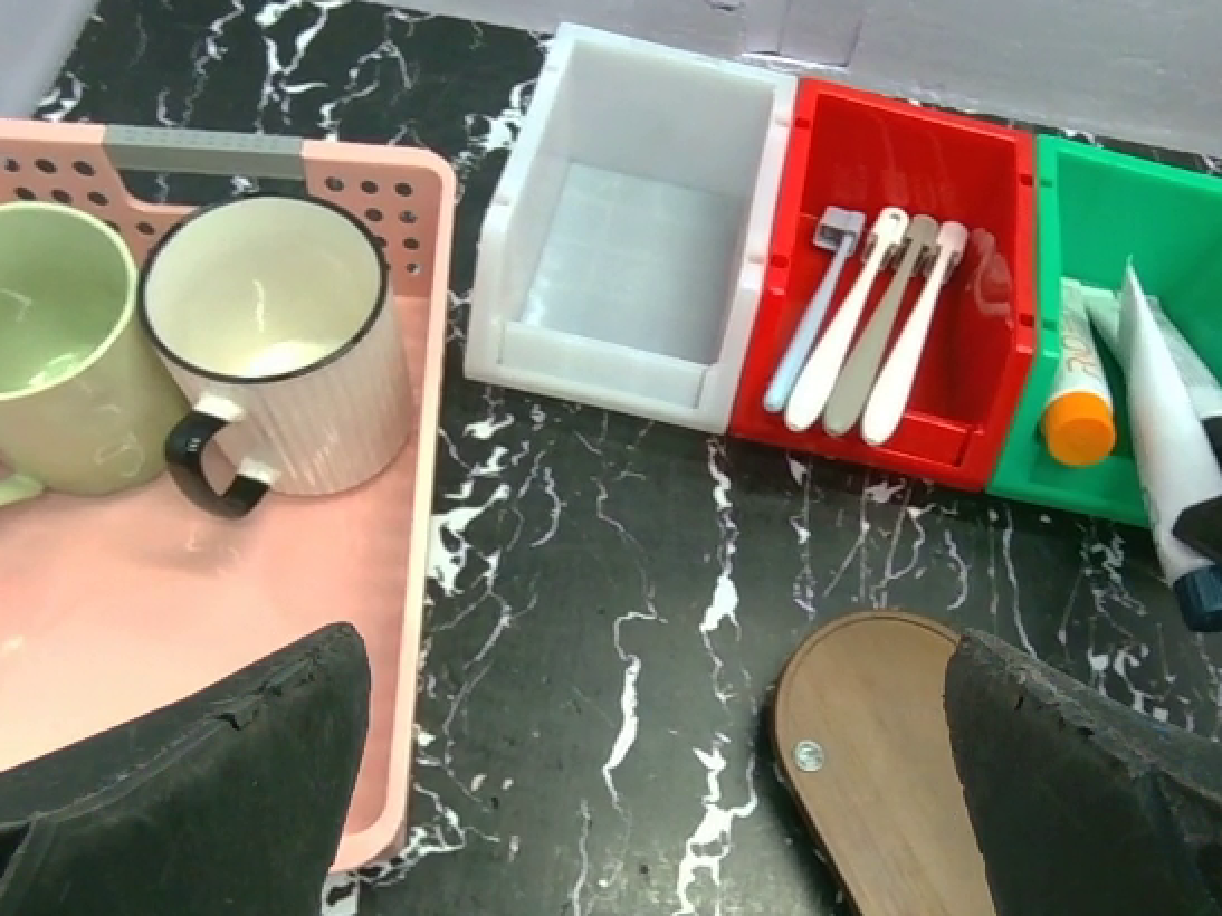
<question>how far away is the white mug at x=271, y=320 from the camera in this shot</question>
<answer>387 mm</answer>
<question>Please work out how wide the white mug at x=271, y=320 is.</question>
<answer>78 mm</answer>
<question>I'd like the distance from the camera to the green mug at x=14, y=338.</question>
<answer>383 mm</answer>
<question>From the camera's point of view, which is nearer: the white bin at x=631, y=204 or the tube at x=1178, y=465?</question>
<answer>The tube</answer>
